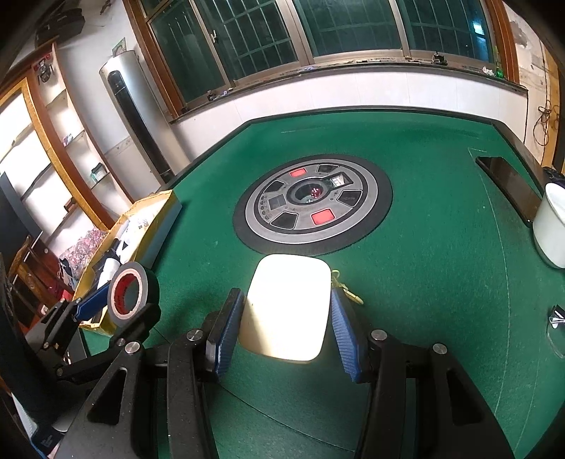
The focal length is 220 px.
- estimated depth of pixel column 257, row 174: 388 millimeters.
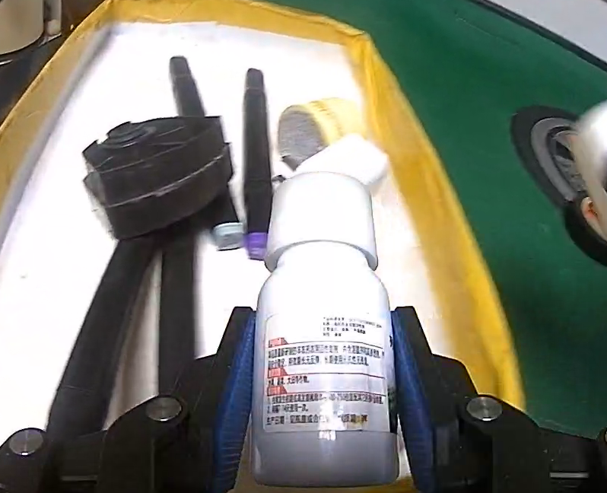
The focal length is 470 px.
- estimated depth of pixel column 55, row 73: 193 millimeters.
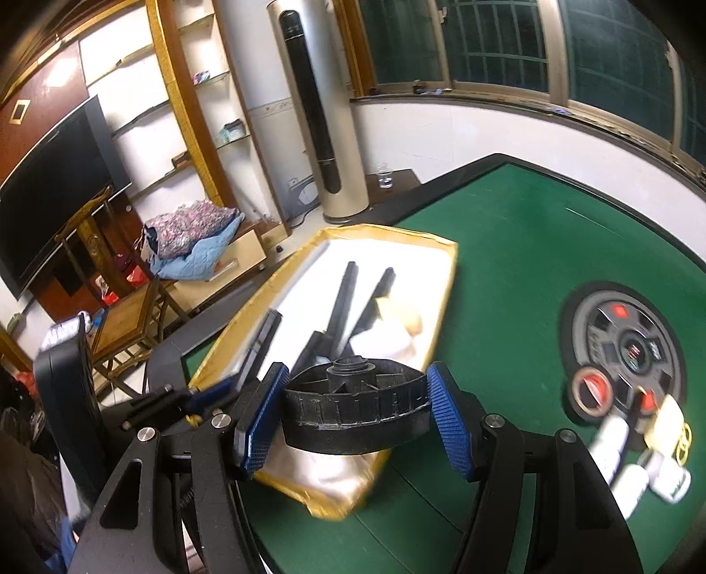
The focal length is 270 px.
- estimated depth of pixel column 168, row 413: 148 millimeters.
